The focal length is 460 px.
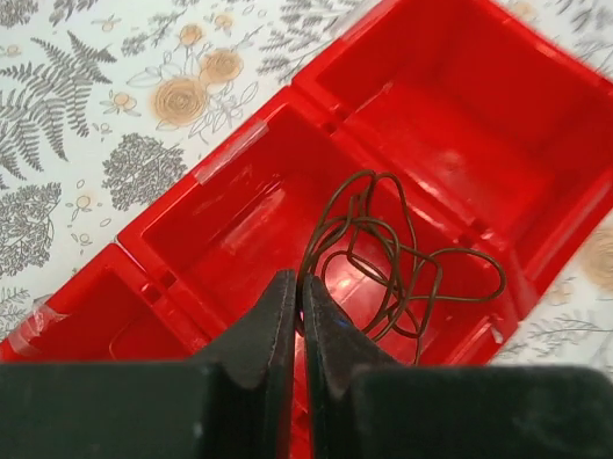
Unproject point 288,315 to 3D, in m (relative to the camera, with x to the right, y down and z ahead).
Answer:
(-0.004, 0.021, 0.110)

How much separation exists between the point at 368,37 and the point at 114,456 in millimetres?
264

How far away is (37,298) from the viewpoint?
0.948ft

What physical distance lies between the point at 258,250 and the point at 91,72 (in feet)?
0.62

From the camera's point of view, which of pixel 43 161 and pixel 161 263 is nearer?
pixel 161 263

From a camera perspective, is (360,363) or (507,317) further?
(507,317)

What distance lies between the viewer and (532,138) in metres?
0.30

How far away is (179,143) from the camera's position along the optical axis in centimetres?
31.9

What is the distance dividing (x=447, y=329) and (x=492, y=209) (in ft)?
0.30

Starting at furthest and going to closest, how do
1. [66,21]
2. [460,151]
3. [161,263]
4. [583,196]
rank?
[66,21], [460,151], [583,196], [161,263]

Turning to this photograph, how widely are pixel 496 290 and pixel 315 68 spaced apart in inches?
5.83

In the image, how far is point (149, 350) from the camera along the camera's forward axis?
0.897 ft

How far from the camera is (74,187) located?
0.31 m

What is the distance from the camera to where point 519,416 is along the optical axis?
3.2 centimetres

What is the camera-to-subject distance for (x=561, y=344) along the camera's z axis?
27.9 cm

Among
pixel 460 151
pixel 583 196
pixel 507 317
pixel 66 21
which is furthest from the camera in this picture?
pixel 66 21

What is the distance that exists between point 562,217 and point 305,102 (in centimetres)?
16.1

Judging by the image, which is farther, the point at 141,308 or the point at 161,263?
the point at 141,308

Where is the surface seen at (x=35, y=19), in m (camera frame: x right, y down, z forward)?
(-0.212, -0.165, 0.350)

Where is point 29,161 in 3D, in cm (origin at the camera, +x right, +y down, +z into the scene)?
(-19.5, -4.8, 31.6)

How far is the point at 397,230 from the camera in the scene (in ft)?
0.80

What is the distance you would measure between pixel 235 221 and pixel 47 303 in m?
0.12

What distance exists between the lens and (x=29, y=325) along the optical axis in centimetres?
20.5
